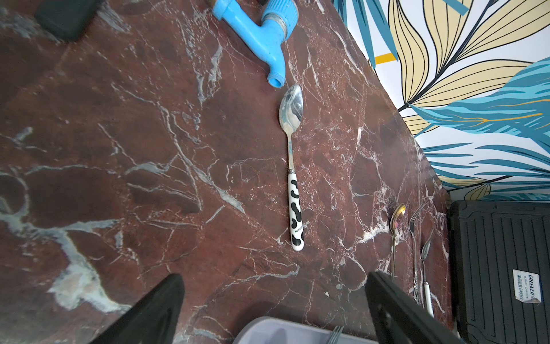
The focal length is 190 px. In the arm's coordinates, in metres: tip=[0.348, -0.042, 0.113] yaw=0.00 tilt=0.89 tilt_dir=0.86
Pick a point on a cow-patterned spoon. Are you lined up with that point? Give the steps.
Cow-patterned spoon: at (295, 209)
Going straight down, the gripper lands at: (204, 247)
Offset right in the picture ≈ 0.097 m
Offset up in the picture ≈ 0.029 m
Picture right, in the arm's axes = (cos(yaw), sin(yaw)) = (cos(0.00), sin(0.00)) = (1.000, 0.000)
Picture up, in the arm's axes = (-sin(yaw), cos(yaw)) = (0.000, 1.000)
Move = offset right · picture right + offset up · picture up = 0.097 · (1.000, 0.000) + 0.029 · (0.000, 1.000) = (0.097, 0.029) m
New position = tip + move = (0.348, -0.042) + (0.097, 0.029) = (0.445, -0.013) m
Length of the move = √(0.097² + 0.029²) = 0.101 m
Lined up (within 0.02 m)? 0.101 ≥ 0.02, so no
